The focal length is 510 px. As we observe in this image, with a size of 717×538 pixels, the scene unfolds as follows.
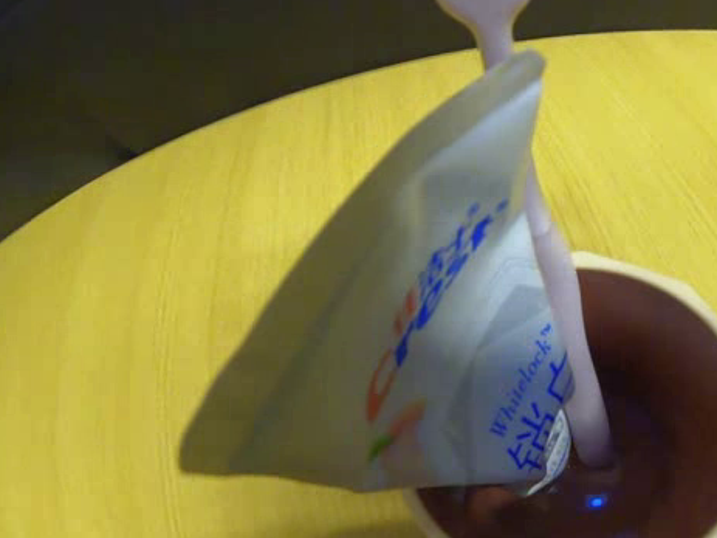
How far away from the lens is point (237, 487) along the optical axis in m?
0.232

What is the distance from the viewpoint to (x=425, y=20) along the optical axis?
35.5 centimetres

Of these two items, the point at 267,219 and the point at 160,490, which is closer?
the point at 160,490

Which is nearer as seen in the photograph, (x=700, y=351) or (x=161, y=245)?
(x=700, y=351)

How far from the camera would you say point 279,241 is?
32.4 cm

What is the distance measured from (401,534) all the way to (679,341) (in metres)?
0.159

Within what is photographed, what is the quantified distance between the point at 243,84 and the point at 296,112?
0.059 meters

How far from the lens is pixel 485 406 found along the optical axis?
0.077m

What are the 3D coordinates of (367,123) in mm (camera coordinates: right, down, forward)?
(-1, -127, 379)

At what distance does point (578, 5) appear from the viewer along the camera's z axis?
0.338 meters

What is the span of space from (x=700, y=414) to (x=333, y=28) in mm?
381

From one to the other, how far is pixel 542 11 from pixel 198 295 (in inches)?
13.84

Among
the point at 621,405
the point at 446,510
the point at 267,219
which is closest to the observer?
the point at 446,510

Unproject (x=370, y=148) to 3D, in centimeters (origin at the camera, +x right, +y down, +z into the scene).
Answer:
(0.3, -9.8, 35.7)

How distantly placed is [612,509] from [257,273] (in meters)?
0.254

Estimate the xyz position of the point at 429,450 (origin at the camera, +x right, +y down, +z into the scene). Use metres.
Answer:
(0.010, 0.032, 0.073)

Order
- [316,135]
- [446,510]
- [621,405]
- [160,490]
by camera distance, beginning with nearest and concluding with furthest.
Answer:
[446,510]
[621,405]
[160,490]
[316,135]

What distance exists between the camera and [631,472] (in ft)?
0.358

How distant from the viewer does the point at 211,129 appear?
0.451 metres

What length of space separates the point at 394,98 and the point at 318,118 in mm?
64

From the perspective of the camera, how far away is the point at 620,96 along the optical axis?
1.074ft

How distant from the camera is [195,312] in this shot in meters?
0.312

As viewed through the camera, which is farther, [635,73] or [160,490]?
[635,73]
